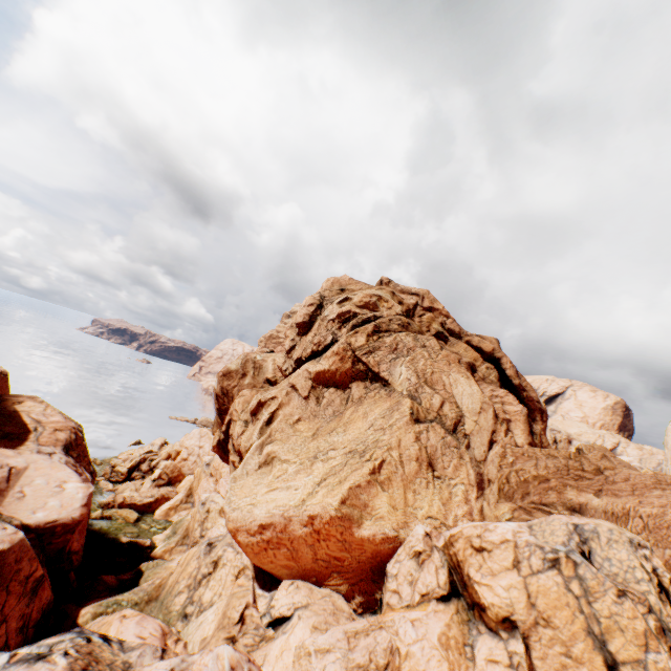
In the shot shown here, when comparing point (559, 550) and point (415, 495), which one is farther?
point (415, 495)

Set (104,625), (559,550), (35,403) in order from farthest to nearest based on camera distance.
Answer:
(35,403) → (104,625) → (559,550)

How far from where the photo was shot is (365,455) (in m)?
22.7

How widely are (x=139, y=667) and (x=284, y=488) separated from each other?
11904mm

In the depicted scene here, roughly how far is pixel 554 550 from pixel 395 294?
981 inches

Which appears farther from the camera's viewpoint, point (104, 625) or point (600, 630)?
point (104, 625)

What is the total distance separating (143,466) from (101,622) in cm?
3911

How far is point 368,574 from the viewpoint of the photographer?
20.5 m

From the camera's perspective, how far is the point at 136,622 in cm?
1923

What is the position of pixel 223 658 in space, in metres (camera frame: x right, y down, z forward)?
(-3.76, 10.90, 11.30)

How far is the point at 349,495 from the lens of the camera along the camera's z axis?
2061 cm

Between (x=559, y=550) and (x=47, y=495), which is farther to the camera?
(x=47, y=495)

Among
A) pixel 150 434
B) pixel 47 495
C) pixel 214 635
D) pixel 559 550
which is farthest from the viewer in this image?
pixel 150 434

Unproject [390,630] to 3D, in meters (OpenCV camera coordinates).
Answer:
(2.53, 13.57, 15.42)

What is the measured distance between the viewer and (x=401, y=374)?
91.8ft

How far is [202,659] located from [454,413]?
852 inches

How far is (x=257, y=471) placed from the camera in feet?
77.5

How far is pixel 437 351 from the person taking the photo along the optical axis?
30359 mm

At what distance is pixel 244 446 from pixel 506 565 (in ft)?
62.2

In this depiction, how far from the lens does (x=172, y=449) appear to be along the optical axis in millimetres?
57719

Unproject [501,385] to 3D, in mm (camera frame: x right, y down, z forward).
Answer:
(17986, 5390, 36312)

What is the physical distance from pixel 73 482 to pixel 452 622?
2669cm

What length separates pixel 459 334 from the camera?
36.1 meters
